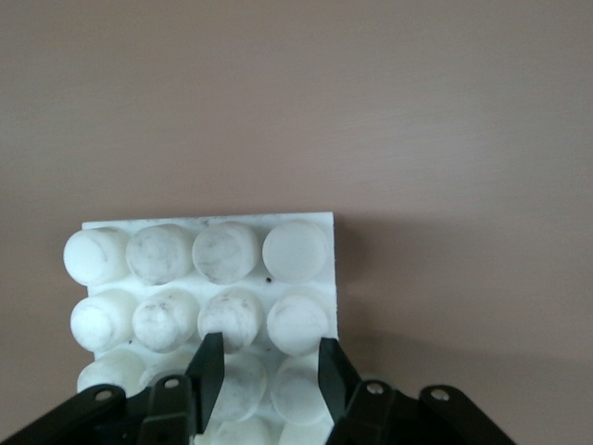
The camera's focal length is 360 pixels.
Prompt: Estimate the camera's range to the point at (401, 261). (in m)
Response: Somewhere near 0.164 metres.

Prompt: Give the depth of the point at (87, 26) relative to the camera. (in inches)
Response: Depth: 7.0 inches.

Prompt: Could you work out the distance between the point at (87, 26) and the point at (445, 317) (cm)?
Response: About 22.4 centimetres, straight-line.

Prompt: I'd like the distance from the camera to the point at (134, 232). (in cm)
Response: 15.8 centimetres, roughly.

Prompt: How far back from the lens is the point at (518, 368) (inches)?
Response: About 6.3 inches from the camera.

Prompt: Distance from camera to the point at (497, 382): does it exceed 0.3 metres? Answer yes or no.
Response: no

